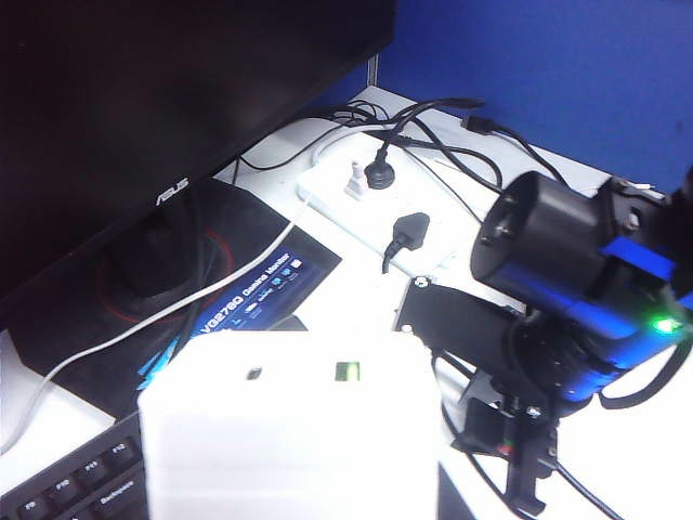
Given the spot at pixel <441, 16> and the spot at pixel <539, 322>, the farther one from the lens is the spot at pixel <441, 16>.
The distance between the camera and the spot at pixel <360, 152> comes out to 57.5cm.
In the comparison between the spot at pixel <273, 91> and the spot at pixel <94, 85>, the closer to the camera is the spot at pixel <94, 85>.
The camera is separated from the spot at pixel <373, 181> by 51.9cm.
From where the picture was taken, the spot at pixel <612, 267> is about 22.1cm away.
